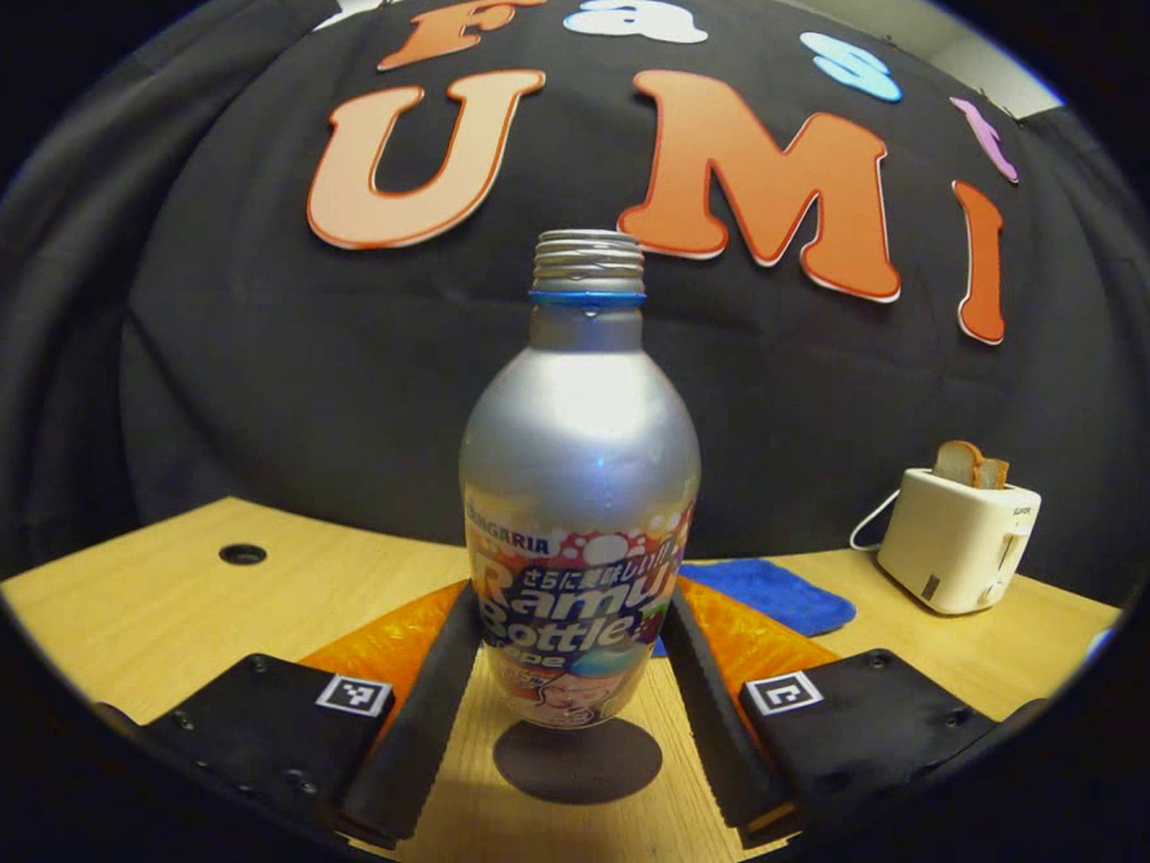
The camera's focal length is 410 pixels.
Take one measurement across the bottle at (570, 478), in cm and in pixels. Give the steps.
Real span ≈ 5.9 cm
Endpoints: (460, 478), (698, 478)
Span in pixels = 698 - 460 = 238 px
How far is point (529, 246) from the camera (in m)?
0.354
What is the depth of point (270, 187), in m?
0.347
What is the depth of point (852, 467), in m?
0.406
